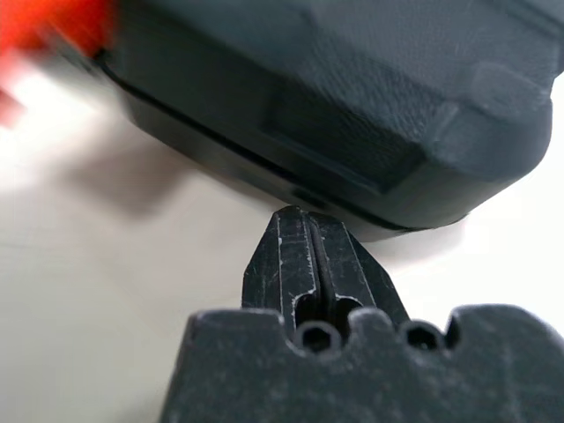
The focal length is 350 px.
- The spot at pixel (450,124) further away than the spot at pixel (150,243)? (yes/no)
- no
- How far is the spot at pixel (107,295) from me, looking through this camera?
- 9.5cm
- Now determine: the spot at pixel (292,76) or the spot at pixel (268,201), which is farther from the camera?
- the spot at pixel (268,201)
